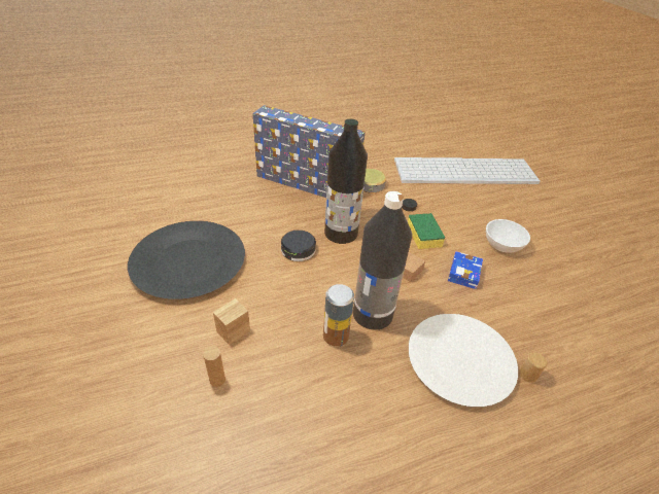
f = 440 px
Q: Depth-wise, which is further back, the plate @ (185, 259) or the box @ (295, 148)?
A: The box.
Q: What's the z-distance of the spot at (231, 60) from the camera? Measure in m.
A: Around 2.014 metres.
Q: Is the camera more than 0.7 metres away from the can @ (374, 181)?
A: Yep.
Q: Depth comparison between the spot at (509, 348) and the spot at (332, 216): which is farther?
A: The spot at (332, 216).
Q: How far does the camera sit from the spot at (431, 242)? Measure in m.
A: Around 1.109 metres.
